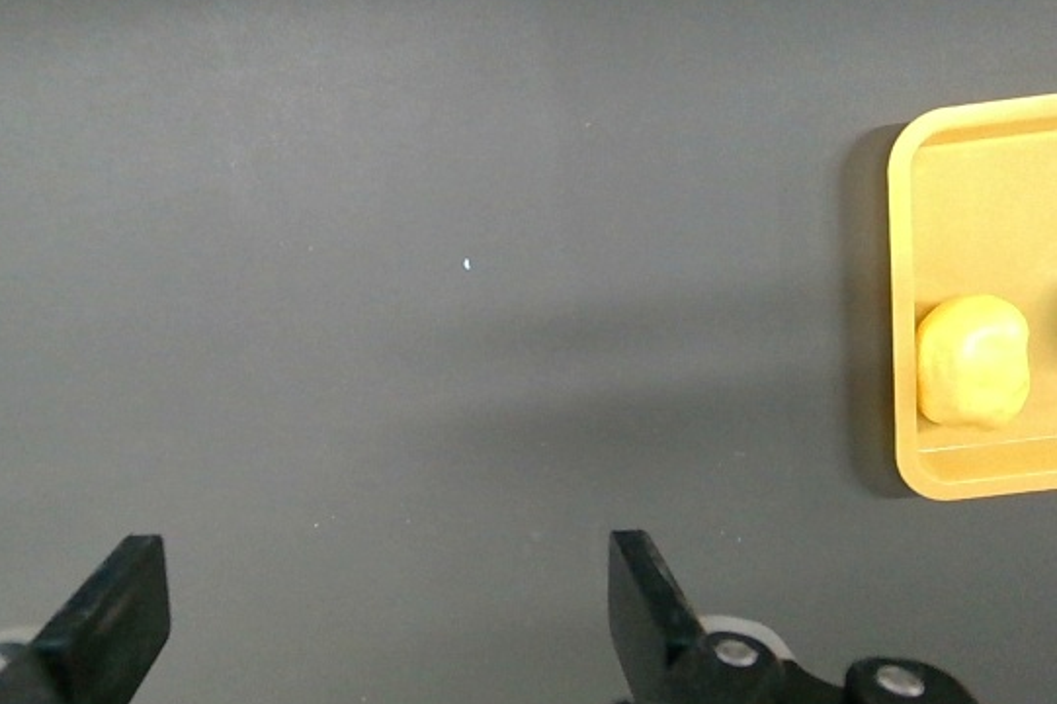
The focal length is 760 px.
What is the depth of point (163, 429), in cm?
54.2
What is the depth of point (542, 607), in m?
0.560
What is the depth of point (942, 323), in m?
0.479
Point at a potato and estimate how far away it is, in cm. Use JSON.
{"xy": [973, 360], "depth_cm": 46.7}
